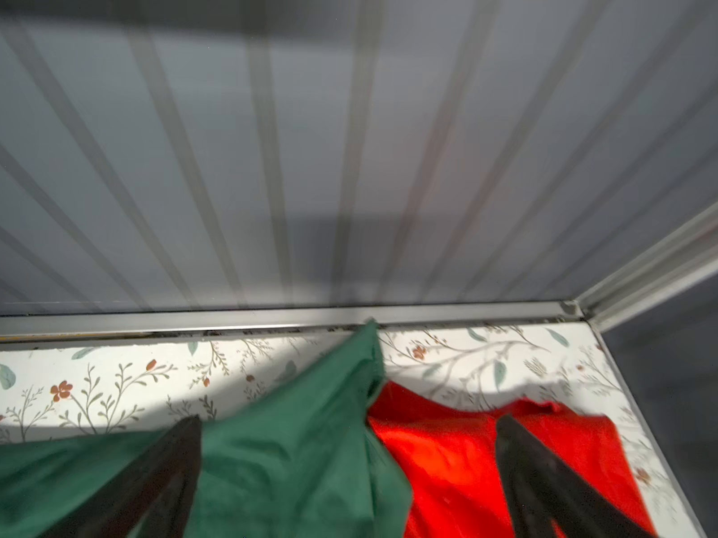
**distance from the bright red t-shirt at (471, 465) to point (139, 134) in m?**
0.341 metres.

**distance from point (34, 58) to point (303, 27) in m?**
0.137 metres.

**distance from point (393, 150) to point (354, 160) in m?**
0.028 metres.

